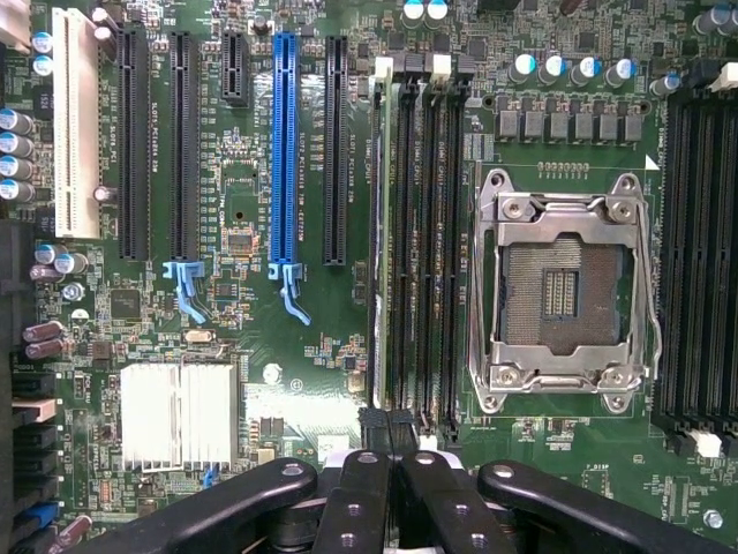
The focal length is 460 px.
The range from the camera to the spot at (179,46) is 17.5 cm.
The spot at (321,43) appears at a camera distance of 18.6 cm.
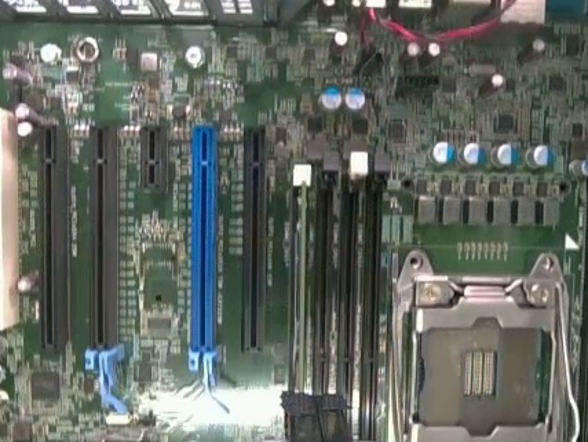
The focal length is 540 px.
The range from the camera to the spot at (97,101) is 22.3 cm.
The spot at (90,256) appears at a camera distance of 22.2 cm.
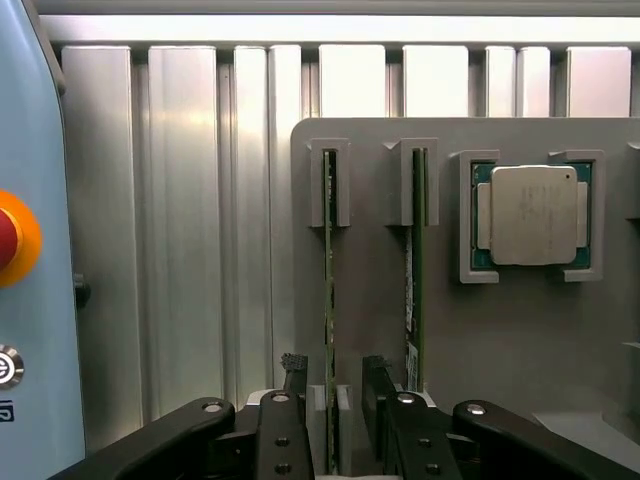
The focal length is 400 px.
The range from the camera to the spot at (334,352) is 18.3 cm.
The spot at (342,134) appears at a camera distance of 18.1 cm.
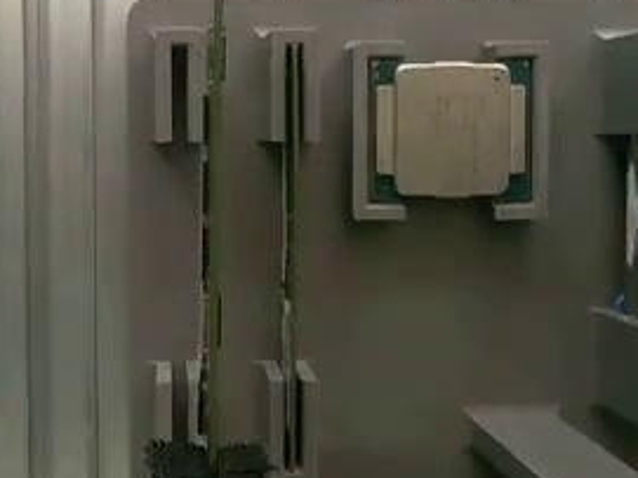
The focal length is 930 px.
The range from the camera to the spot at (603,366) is 33.9 cm.
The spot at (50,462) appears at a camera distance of 31.9 cm.
